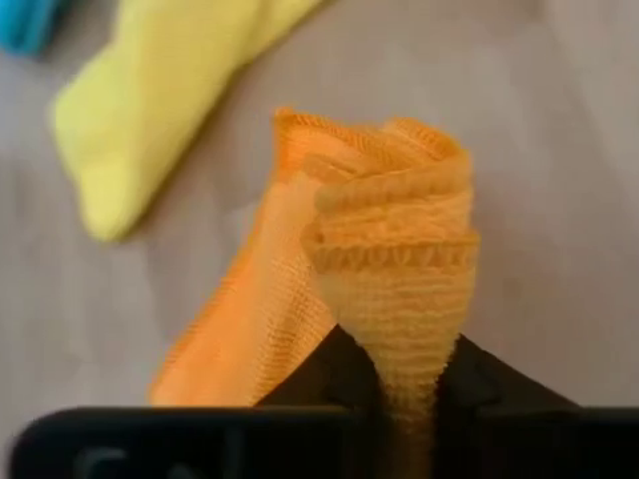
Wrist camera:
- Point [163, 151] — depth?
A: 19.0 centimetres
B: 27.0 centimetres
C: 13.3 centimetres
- A
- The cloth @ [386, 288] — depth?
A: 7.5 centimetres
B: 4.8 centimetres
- A
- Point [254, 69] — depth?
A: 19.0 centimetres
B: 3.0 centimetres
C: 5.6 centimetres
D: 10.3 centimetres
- A
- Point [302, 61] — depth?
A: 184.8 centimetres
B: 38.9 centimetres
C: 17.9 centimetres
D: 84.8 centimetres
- C
